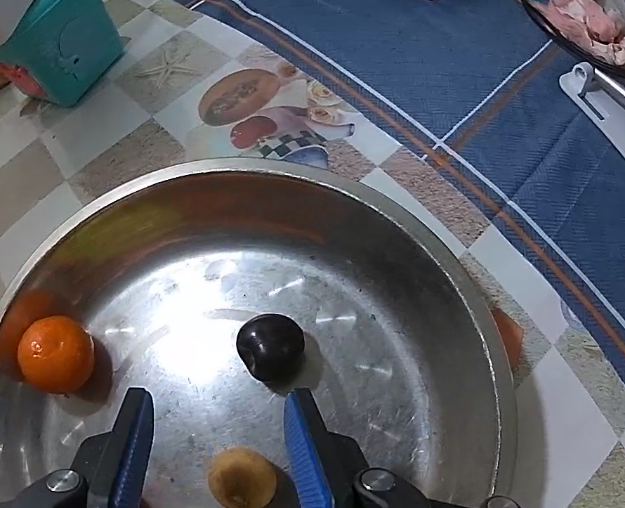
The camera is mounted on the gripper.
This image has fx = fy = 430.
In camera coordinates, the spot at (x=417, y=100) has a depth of 23.5 centimeters.
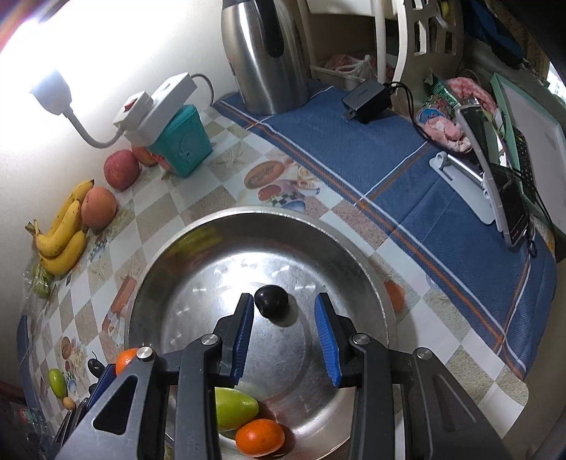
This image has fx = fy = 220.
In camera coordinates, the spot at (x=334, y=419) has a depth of 11.9 centimeters.
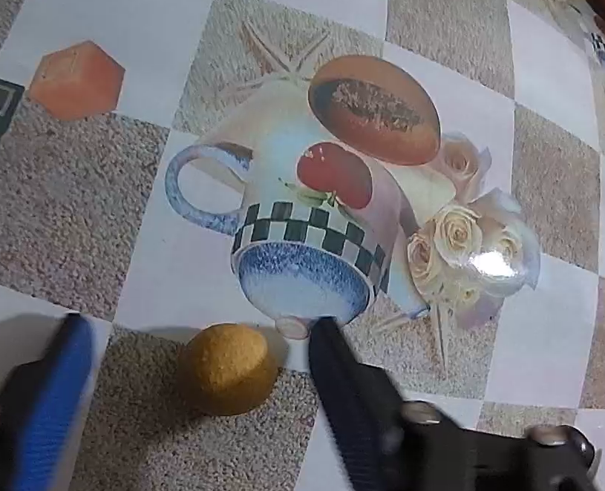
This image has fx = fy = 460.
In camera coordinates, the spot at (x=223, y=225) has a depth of 13.3 centimeters.
